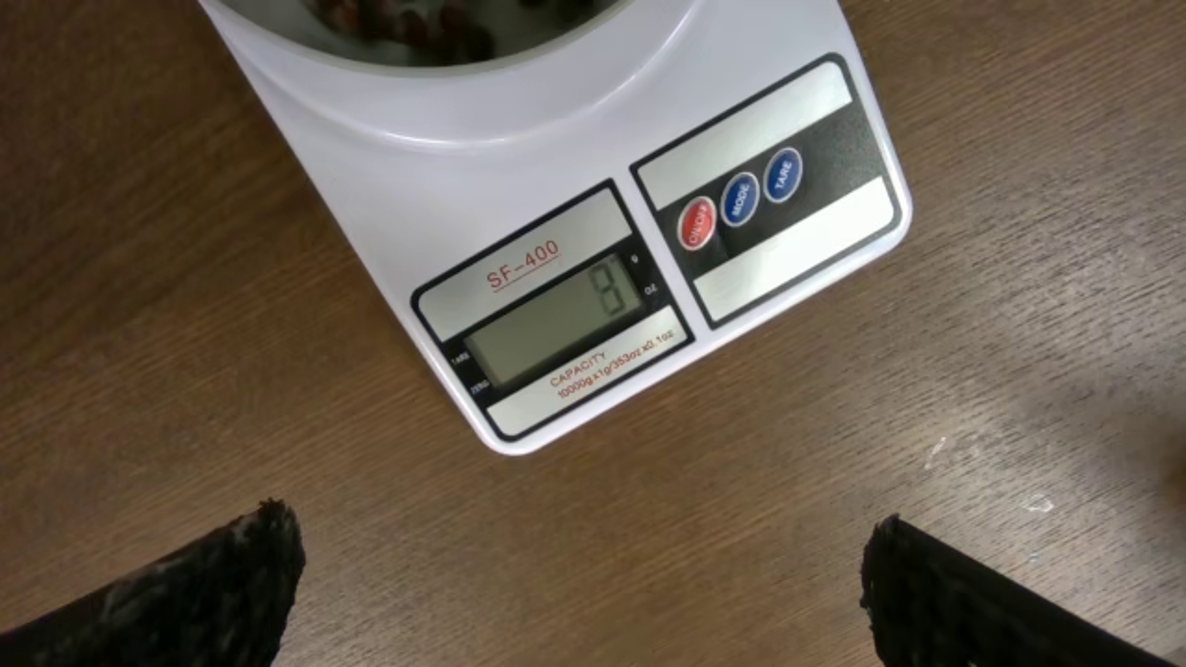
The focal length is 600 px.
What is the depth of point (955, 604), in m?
0.077
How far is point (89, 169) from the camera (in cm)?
18.5
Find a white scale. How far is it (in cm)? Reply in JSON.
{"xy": [603, 193], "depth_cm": 17.2}
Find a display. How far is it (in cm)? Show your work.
Pixel: (595, 297)
Edges: (481, 363), (631, 278)
Size in pixels = √((631 - 481)² + (363 - 278)²) = 172 px
Real size ≈ 5.2 cm
Distance from the camera = focal length × real size / size in pixels = 600 × 5.2 / 172 = 18.1 cm
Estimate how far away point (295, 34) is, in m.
0.125
